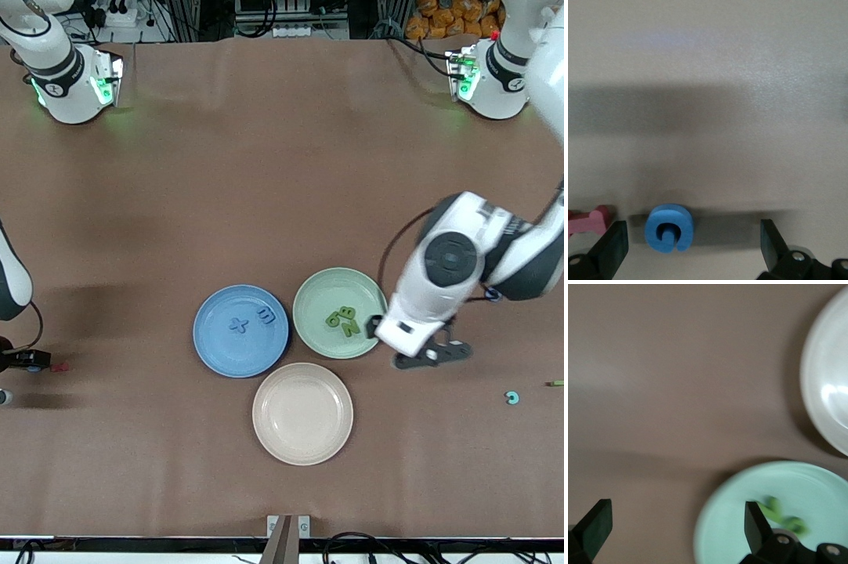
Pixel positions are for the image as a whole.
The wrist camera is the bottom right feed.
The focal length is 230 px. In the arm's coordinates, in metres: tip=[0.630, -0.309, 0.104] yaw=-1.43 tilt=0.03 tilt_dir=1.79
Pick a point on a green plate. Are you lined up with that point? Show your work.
Green plate: at (738, 530)
Where the gripper would land: (687, 471)
Error right in the picture ≈ 0.060 m
Error up in the picture ≈ -0.071 m
Picture right, in the arm's axes = (cos(yaw), sin(yaw)) = (cos(-1.43), sin(-1.43)) = (0.140, -0.990)
Picture up, in the arm's axes = (-sin(yaw), cos(yaw)) = (0.990, 0.140)
Move = error right · picture right + error up · picture up = 0.060 · (0.140, -0.990) + (-0.071) · (0.990, 0.140) = (-0.062, -0.069) m
Target = tip + move = (0.630, -0.309) + (-0.062, -0.069) = (0.568, -0.378) m
Distance to move = √((-0.062)² + (-0.069)²) = 0.093 m
Lined up (within 0.02 m)? 0.093 ≥ 0.02, so no
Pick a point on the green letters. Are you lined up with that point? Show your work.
Green letters: at (779, 517)
Where the gripper would land: (687, 471)
Error right in the picture ≈ 0.106 m
Error up in the picture ≈ -0.054 m
Picture right, in the arm's axes = (cos(yaw), sin(yaw)) = (cos(-1.43), sin(-1.43)) = (0.140, -0.990)
Picture up, in the arm's axes = (-sin(yaw), cos(yaw)) = (0.990, 0.140)
Move = error right · picture right + error up · picture up = 0.106 · (0.140, -0.990) + (-0.054) · (0.990, 0.140) = (-0.039, -0.112) m
Target = tip + move = (0.630, -0.309) + (-0.039, -0.112) = (0.591, -0.421) m
Distance to move = √((-0.039)² + (-0.112)²) = 0.119 m
Lined up (within 0.02 m)? 0.119 ≥ 0.02, so no
